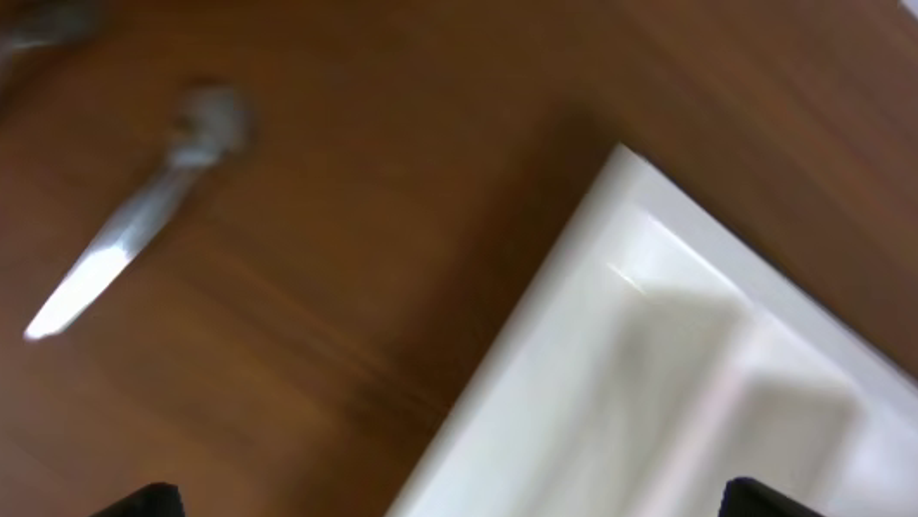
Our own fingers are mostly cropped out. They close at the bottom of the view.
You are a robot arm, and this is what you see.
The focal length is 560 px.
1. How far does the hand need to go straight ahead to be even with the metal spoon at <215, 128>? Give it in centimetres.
20.5
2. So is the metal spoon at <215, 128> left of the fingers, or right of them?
left
